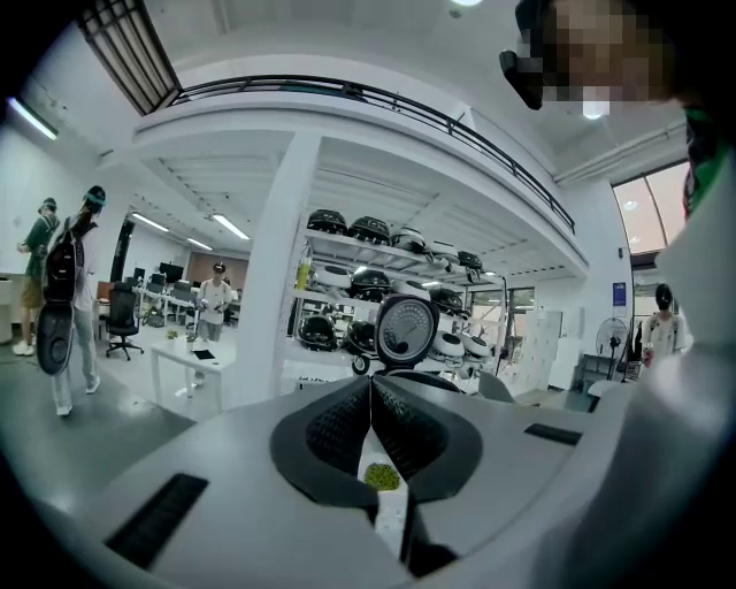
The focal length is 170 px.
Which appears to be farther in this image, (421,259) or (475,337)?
(475,337)

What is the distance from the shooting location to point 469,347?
1539 mm

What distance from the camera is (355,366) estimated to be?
3.627ft

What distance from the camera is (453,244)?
3.293m

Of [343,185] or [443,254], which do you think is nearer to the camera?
[443,254]

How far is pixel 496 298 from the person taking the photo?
5.167 metres

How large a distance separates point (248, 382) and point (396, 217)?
9.334ft

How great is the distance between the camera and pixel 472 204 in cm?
167.1

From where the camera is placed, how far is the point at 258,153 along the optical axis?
4.683 ft

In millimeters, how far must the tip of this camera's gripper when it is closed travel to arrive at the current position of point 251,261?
1125

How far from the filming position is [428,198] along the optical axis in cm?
206.9

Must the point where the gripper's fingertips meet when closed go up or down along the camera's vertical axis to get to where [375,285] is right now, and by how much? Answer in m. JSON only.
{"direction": "up", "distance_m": 0.116}

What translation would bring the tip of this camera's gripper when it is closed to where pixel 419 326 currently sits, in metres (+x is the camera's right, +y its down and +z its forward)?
(0.194, 0.070, 0.548)

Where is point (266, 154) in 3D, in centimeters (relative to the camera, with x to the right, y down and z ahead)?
(-105.9, -146.9, 137.5)

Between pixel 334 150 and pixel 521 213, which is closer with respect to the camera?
pixel 334 150

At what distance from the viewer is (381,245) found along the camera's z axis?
123.5 centimetres

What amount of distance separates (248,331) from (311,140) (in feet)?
4.690

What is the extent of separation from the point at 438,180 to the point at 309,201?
1.987m

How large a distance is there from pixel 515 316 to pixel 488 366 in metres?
4.371

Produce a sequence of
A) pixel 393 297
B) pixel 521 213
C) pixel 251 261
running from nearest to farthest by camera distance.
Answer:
1. pixel 393 297
2. pixel 251 261
3. pixel 521 213

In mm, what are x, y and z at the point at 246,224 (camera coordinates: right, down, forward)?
(-2930, -1699, 3563)

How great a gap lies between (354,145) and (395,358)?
1.545 m

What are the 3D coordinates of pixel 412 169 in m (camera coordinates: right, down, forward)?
(0.404, -1.128, 1.343)

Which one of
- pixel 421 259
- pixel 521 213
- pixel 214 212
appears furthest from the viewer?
pixel 214 212

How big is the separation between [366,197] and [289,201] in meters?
1.584

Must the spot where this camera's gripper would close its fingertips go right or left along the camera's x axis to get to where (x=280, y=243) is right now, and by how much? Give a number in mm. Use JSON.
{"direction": "left", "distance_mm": 546}

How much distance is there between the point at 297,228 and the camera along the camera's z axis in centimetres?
110.8
